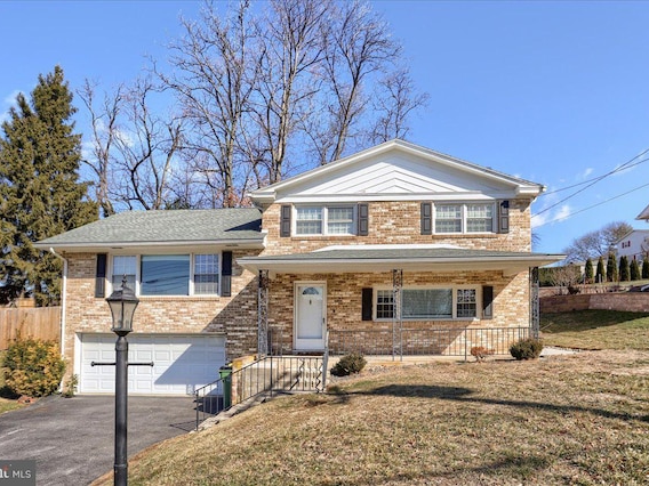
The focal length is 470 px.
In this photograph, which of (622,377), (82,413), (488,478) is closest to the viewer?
(488,478)

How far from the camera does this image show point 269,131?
29936 mm

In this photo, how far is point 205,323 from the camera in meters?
15.4

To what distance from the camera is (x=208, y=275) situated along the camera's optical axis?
15.6 meters

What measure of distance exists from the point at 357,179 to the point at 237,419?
855 cm

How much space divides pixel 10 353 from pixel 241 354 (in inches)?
296

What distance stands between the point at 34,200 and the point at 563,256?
25400mm

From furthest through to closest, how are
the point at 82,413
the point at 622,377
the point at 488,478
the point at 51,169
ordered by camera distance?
1. the point at 51,169
2. the point at 82,413
3. the point at 622,377
4. the point at 488,478

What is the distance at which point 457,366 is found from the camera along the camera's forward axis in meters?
11.4

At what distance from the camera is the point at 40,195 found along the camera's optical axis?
84.0 feet

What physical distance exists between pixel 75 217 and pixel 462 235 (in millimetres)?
22092

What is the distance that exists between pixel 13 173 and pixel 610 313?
29778 mm

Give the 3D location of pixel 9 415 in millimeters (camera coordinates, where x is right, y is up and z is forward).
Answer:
(-9034, -4967, 13534)

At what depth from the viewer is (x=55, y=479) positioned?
8484 millimetres

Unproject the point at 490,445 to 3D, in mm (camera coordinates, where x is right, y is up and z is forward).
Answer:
(2120, -2587, 6046)

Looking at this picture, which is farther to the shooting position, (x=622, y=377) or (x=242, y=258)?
(x=242, y=258)

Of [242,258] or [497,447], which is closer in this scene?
[497,447]

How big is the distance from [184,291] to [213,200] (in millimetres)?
15537

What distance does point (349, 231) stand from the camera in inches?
601

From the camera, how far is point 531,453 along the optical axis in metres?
5.73

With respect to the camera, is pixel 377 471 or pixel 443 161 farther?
pixel 443 161

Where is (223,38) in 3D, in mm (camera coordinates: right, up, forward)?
(-6349, 12875, 29673)

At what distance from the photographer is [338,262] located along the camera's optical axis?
12940mm
